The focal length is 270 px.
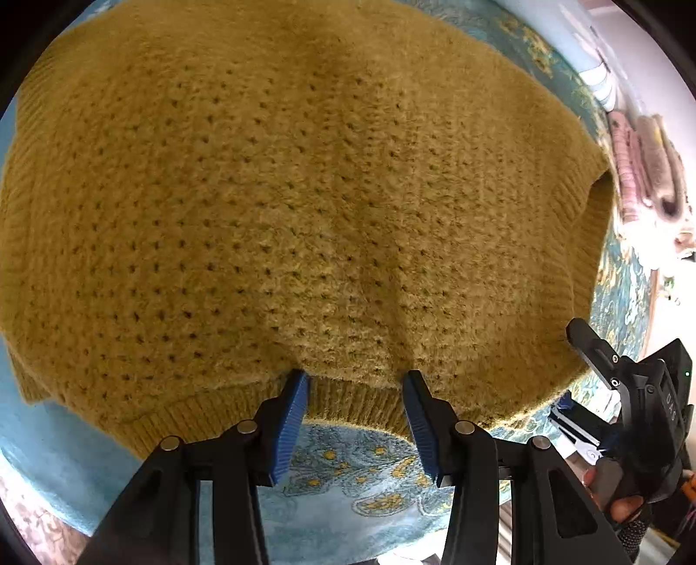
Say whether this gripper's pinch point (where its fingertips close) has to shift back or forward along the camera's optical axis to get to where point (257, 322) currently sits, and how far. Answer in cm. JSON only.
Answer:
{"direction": "back", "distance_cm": 2.5}

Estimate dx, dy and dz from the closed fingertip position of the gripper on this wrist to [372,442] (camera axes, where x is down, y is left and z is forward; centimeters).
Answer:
(5.3, -1.3, 2.4)

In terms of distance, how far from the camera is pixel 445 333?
128mm

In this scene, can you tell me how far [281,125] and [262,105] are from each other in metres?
0.014

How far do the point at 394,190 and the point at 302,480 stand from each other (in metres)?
0.177

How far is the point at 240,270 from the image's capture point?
0.099 m

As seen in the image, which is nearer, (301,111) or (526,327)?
(301,111)

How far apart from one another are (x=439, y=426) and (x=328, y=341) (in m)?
0.058

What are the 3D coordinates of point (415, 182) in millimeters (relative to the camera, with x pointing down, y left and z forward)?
(-55, -29, 111)

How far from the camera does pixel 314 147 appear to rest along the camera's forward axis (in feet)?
0.323

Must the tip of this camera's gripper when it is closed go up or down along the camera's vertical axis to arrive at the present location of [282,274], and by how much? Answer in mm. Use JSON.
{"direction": "up", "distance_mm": 46}

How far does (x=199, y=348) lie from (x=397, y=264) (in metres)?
0.093

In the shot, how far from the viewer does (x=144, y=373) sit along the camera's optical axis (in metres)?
0.087

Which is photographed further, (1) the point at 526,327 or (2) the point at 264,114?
(1) the point at 526,327

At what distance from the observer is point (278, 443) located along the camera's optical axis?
7.2 cm

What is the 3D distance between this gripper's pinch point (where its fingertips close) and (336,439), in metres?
0.049

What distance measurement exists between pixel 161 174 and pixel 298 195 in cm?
6.1

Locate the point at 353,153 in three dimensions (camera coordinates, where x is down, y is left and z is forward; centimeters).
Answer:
(-6.5, 0.0, 10.2)

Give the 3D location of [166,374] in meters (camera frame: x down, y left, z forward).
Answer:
(0.030, 0.080, 0.093)

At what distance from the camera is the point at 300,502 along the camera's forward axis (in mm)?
149

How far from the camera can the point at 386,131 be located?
101 mm

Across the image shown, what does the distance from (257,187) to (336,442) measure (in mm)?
142

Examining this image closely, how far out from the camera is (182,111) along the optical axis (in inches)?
2.92

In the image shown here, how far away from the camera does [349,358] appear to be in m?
0.118
